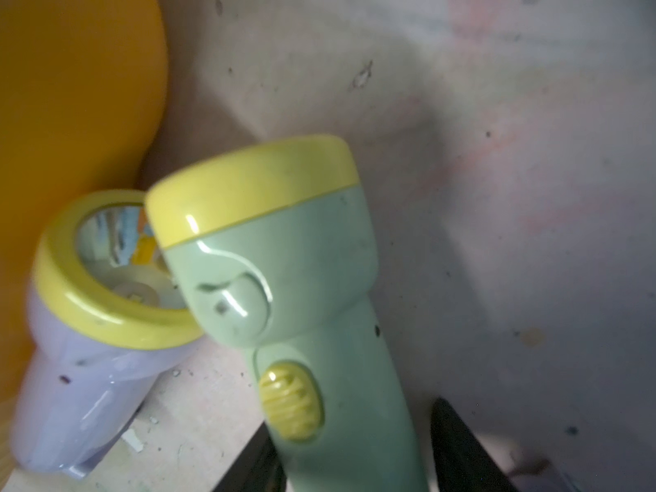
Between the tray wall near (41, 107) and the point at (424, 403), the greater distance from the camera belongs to the point at (424, 403).
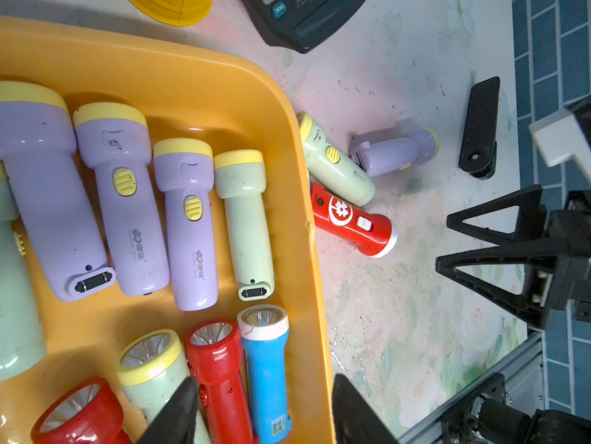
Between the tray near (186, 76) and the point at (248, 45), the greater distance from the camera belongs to the point at (248, 45).
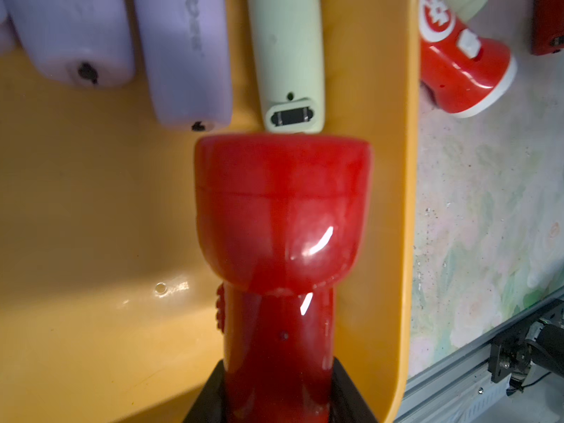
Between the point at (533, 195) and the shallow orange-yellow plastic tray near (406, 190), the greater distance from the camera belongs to the point at (533, 195).
